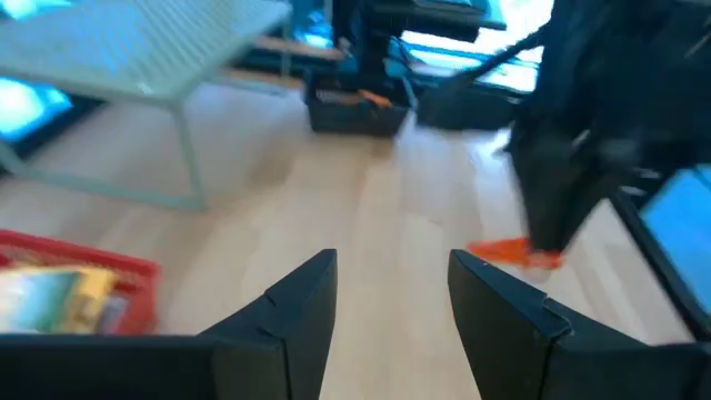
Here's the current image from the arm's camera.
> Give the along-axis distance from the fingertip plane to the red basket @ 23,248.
Estimated 14.0 cm.
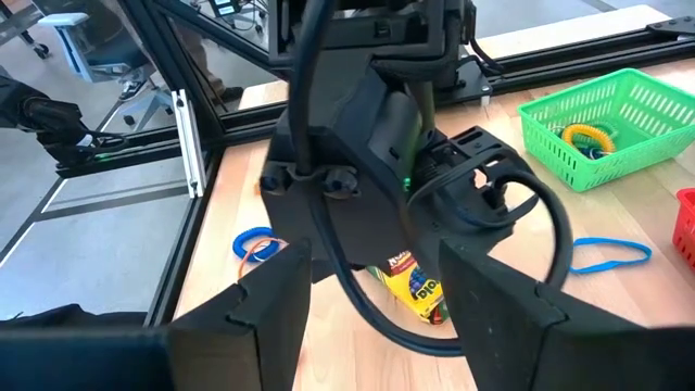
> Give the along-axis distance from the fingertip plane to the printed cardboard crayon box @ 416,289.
Estimated 16.1 cm.
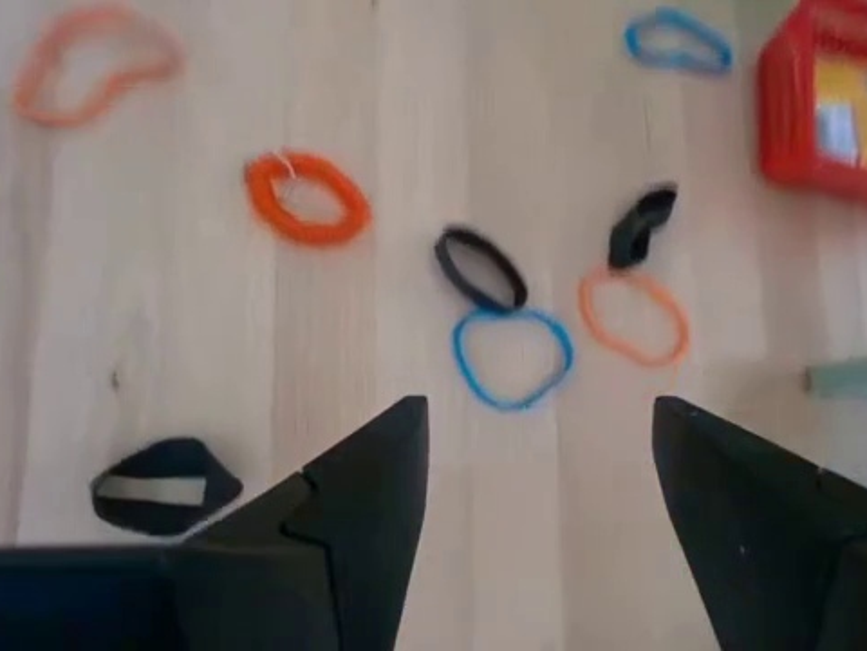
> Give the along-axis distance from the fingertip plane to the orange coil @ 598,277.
Estimated 22.0 cm.
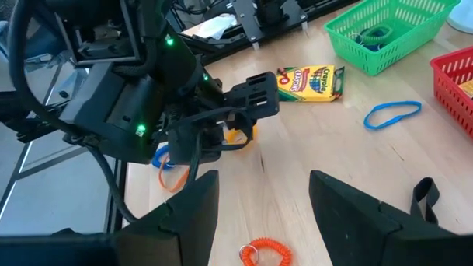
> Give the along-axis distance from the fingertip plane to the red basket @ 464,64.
Estimated 22.9 cm.
